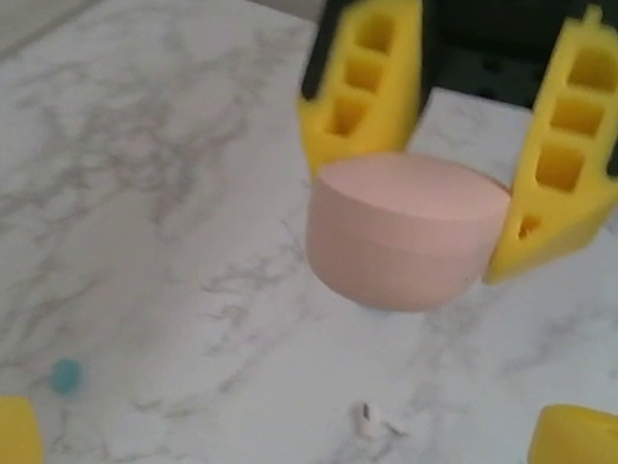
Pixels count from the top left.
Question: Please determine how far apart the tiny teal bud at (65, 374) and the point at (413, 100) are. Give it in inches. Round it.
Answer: About 11 in

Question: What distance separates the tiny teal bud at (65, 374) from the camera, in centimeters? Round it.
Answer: About 36 cm

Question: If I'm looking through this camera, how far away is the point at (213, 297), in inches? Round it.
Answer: About 17 in

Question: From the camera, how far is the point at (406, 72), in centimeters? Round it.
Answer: About 16 cm

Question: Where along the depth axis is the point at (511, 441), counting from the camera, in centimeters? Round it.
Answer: About 39 cm

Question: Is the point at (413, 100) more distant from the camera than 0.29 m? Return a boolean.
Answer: False

